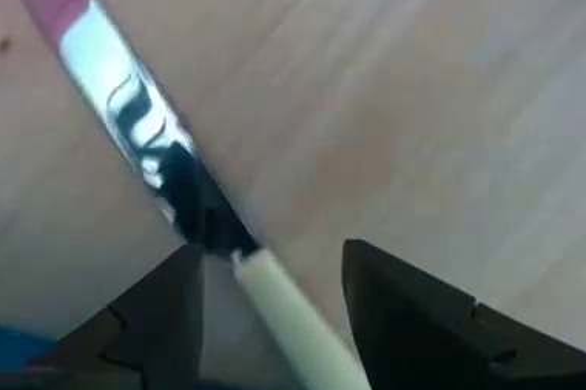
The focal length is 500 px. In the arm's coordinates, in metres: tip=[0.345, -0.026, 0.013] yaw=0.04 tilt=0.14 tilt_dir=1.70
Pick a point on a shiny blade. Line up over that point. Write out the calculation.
Shiny blade: at (110, 90)
Where the gripper would land: (262, 231)
Error right in the picture ≈ -0.038 m
Error up in the picture ≈ 0.036 m
Picture right, in the arm's axes = (cos(yaw), sin(yaw)) = (cos(0.04), sin(0.04)) = (0.999, 0.040)
Picture up, in the arm's axes = (-sin(yaw), cos(yaw)) = (-0.040, 0.999)
Move = error right × picture right + error up × picture up = -0.038 × (0.999, 0.040) + 0.036 × (-0.040, 0.999) = (-0.039, 0.034) m
New position = tip + move = (0.345, -0.026) + (-0.039, 0.034) = (0.306, 0.008) m
Distance to move = √((-0.039)² + 0.034²) = 0.052 m
Lined up before moving (within 0.02 m)? 0.052 ≥ 0.02, so no
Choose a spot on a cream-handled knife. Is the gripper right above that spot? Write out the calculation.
Cream-handled knife: at (287, 329)
Where the gripper would land: (262, 231)
Error right in the picture ≈ 0.007 m
Error up in the picture ≈ -0.024 m
Picture right, in the arm's axes = (cos(yaw), sin(yaw)) = (cos(0.04), sin(0.04)) = (0.999, 0.040)
Picture up, in the arm's axes = (-sin(yaw), cos(yaw)) = (-0.040, 0.999)
Move = error right × picture right + error up × picture up = 0.007 × (0.999, 0.040) + (-0.024) × (-0.040, 0.999) = (0.008, -0.024) m
New position = tip + move = (0.345, -0.026) + (0.008, -0.024) = (0.353, -0.050) m
Distance to move = √(0.008² + (-0.024)²) = 0.025 m
Lined up (within 0.02 m)? 0.025 ≥ 0.02, so no
